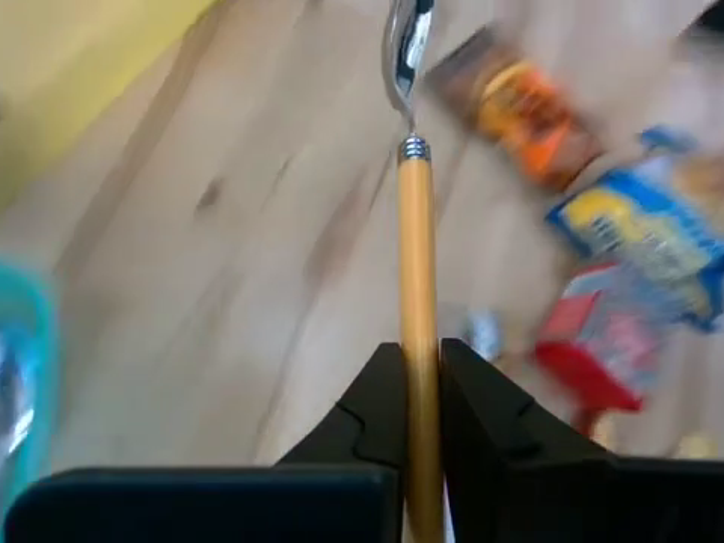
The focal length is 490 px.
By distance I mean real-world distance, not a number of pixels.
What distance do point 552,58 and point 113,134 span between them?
0.311 metres

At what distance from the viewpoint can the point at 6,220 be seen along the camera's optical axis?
0.735 ft

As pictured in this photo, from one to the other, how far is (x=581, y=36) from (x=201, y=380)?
378 millimetres

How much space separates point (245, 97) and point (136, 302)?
12.7cm

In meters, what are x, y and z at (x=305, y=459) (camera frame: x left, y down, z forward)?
(0.007, 0.023, 0.059)

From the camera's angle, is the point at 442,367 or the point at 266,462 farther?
the point at 266,462

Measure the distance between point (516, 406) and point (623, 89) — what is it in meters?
0.408

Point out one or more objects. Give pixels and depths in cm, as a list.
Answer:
- spoon [414,227]: 11.0 cm

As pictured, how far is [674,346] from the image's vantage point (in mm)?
365

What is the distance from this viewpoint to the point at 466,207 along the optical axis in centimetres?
31.8

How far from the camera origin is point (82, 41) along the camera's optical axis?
0.248 meters

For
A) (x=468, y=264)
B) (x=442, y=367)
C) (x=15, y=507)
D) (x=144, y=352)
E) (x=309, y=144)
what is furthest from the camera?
(x=468, y=264)

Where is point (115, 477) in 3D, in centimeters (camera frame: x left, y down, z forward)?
(1.8, 1.5, 3.6)

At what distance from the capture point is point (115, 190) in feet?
0.797

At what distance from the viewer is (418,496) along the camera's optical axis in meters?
0.082

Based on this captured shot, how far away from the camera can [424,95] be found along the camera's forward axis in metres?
0.320

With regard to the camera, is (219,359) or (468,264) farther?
(468,264)

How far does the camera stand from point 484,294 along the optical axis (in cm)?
31.2
